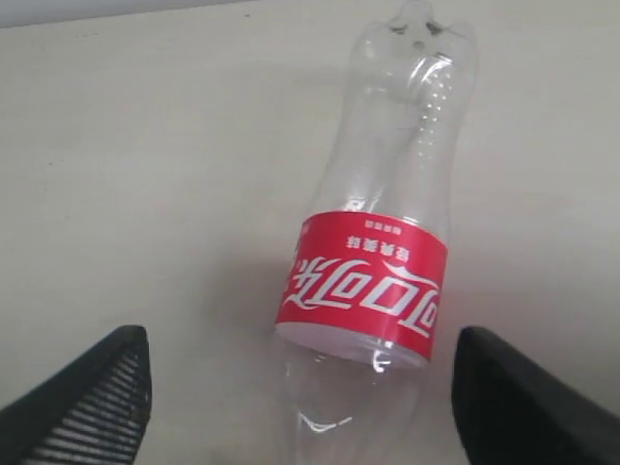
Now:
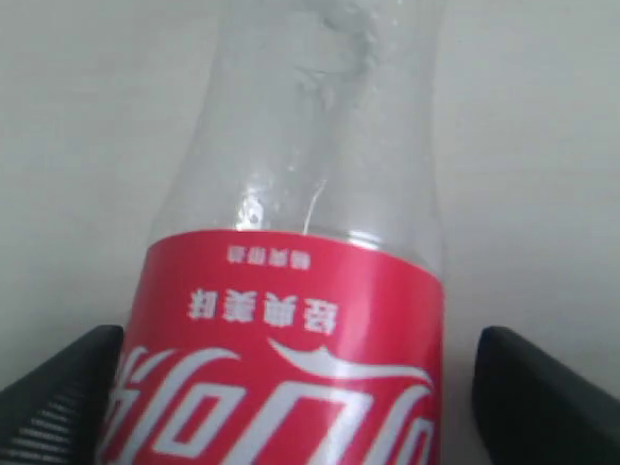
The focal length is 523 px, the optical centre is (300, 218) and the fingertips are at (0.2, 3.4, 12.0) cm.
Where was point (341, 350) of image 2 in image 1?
[409, 268]
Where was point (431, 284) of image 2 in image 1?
[443, 248]
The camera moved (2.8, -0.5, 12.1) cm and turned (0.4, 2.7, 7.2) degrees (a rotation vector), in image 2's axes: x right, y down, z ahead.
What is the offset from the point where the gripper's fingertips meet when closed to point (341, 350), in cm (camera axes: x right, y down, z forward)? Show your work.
Match in image 1: (409, 268)
Lens distortion: small
Corrected for the turn = (409, 268) rotated by (-0.4, -2.7, -7.2) degrees = (389, 259)
Disparity in y = 259 - 350 = -91 px
Pixels from centre = 259 - 218 = 41 px
Depth = (focal length * move down - pixels from centre * move ahead) / disparity = (523 * (-0.5) - 41 * 12.1) / (-91) = (-261.5 - 496.1) / (-91) = -757.6 / (-91) = 8.3 cm
Right of the camera = (x - centre x) * depth / focal length = (341 - 300) * 8.3 / 523 = 0.7 cm
Down from the camera = (y - centre y) * depth / focal length = (350 - 218) * 8.3 / 523 = 2.1 cm
From the fingertips = (right, down, depth) - fingertips = (0.7, 2.1, 8.3) - (0.2, 3.4, 12.0) = (0.5, -1.3, -3.7) cm
Between the fingers? no
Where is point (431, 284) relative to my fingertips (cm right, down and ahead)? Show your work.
Match in image 1: (443, 248)
Lens distortion: small
Corrected for the turn = (443, 248) rotated by (-0.4, -2.7, -7.2) degrees = (420, 235)
Disparity in y = 235 - 284 = -49 px
Pixels from centre = 235 - 218 = 17 px
Depth = (focal length * move down - pixels from centre * move ahead) / disparity = (523 * (-0.5) - 17 * 12.1) / (-49) = (-261.5 - 205.7) / (-49) = -467.2 / (-49) = 9.5 cm
Right of the camera = (x - centre x) * depth / focal length = (431 - 300) * 9.5 / 523 = 2.4 cm
Down from the camera = (y - centre y) * depth / focal length = (284 - 218) * 9.5 / 523 = 1.2 cm
From the fingertips = (right, down, depth) - fingertips = (2.4, 1.2, 9.5) - (0.2, 3.4, 12.0) = (2.2, -2.2, -2.5) cm
Between the fingers? no
